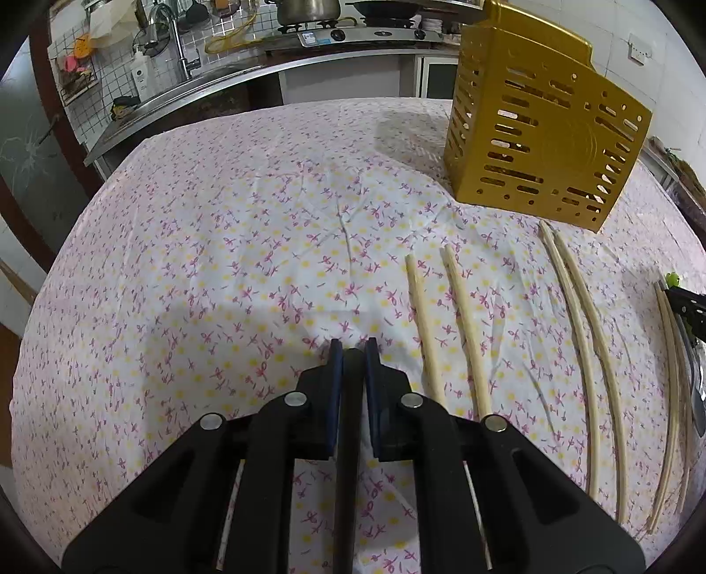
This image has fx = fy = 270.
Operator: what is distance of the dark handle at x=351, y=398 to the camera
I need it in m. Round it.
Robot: That's 0.11 metres.
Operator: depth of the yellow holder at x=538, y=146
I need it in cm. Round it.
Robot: The yellow holder at x=538, y=146 sits about 13 centimetres away.
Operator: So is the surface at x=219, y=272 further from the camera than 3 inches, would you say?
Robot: yes
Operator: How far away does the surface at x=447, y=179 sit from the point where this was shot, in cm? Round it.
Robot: It's about 20 centimetres away.
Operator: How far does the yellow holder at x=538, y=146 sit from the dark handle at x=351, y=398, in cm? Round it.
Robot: It's about 19 centimetres.
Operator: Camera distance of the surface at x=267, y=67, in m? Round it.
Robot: It's about 0.58 metres away.
